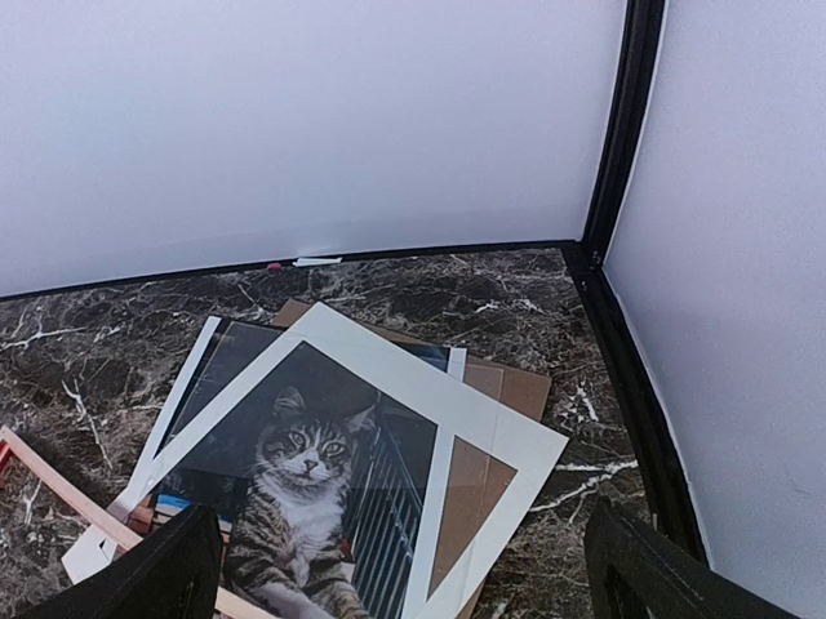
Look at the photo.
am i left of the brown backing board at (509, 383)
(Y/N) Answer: Y
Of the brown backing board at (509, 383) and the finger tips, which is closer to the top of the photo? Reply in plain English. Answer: The brown backing board at (509, 383) is closer to the top edge than the finger tips.
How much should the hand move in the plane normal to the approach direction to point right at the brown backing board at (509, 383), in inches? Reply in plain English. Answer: It's 4.0 in to the right and 6.0 in down.
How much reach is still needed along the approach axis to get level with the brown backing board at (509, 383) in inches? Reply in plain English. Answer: Approximately 10.9 in.
